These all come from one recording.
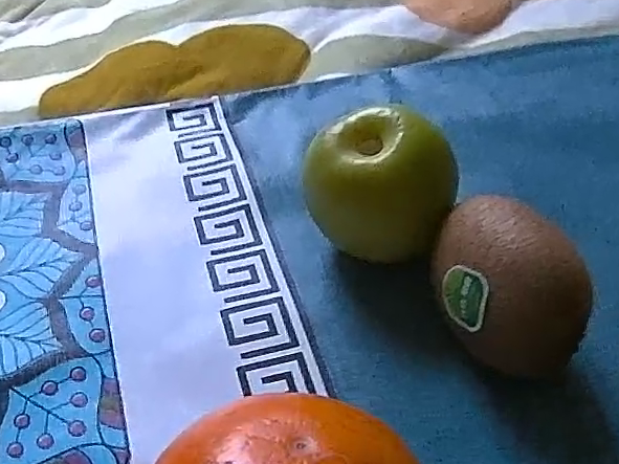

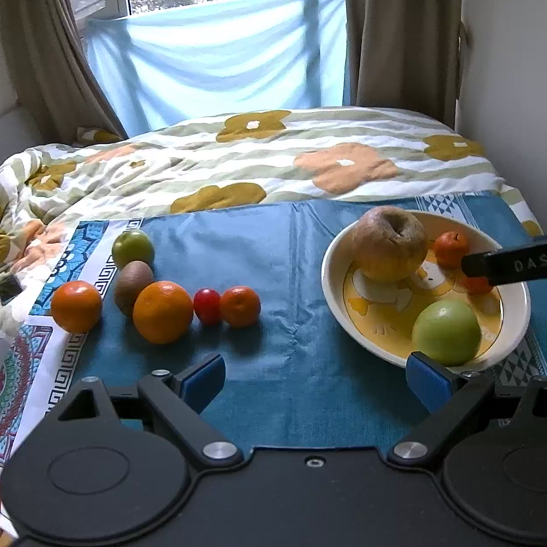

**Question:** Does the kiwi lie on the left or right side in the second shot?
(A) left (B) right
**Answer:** (A) left

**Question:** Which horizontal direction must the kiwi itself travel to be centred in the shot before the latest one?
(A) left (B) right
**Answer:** (A) left

